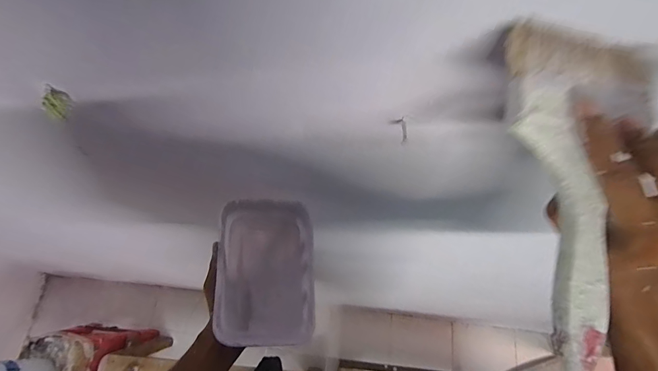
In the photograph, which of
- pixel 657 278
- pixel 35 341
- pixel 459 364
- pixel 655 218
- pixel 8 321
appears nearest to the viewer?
pixel 655 218

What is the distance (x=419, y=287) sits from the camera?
1794mm

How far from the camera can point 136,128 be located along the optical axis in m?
0.675

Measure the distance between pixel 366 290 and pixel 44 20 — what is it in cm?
158.8

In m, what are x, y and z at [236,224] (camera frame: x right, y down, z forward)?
(-0.123, 0.052, 0.505)

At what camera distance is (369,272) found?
1.772 meters

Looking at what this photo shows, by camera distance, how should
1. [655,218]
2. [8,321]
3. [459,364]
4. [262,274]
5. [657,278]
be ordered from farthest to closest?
[459,364]
[8,321]
[262,274]
[657,278]
[655,218]

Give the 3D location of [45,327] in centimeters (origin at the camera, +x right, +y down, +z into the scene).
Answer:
(-127.2, 63.7, 167.3)

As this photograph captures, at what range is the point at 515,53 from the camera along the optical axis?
0.233 meters

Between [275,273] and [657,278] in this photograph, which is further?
[275,273]

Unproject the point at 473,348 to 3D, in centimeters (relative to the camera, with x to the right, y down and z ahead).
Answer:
(66.0, 75.0, 177.0)

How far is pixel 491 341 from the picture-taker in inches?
69.23

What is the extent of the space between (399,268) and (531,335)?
634 mm

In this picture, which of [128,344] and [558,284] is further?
[128,344]

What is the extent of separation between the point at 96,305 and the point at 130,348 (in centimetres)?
39.1

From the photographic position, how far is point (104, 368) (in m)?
1.331

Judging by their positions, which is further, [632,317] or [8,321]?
[8,321]

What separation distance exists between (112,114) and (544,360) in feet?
6.120

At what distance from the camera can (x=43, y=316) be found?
5.453ft

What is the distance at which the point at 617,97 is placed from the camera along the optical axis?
23.3 centimetres

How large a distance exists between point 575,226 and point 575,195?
17 mm

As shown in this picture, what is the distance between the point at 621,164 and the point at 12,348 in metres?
2.118

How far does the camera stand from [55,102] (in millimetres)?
358
